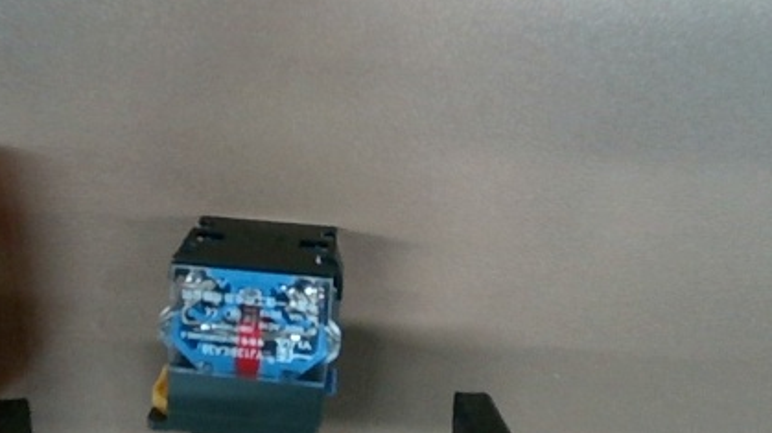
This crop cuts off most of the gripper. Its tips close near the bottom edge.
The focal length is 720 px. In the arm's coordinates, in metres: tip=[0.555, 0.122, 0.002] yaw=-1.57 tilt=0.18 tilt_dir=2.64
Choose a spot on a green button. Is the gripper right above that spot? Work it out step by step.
Green button: at (244, 358)
Where the gripper would land: (246, 412)
Error right in the picture ≈ 0.003 m
Error up in the picture ≈ 0.023 m
Picture right, in the arm's axes = (cos(yaw), sin(yaw)) = (cos(-1.57), sin(-1.57)) = (0.001, -1.000)
Picture up, in the arm's axes = (-sin(yaw), cos(yaw)) = (1.000, 0.001)
Move = error right * picture right + error up * picture up = 0.003 * (0.001, -1.000) + 0.023 * (1.000, 0.001) = (0.023, -0.003) m
New position = tip + move = (0.555, 0.122) + (0.023, -0.003) = (0.578, 0.119) m
Distance to move = sqrt(0.023^2 + (-0.003)^2) = 0.023 m
Lined up (within 0.02 m)? 0.023 >= 0.02, so no
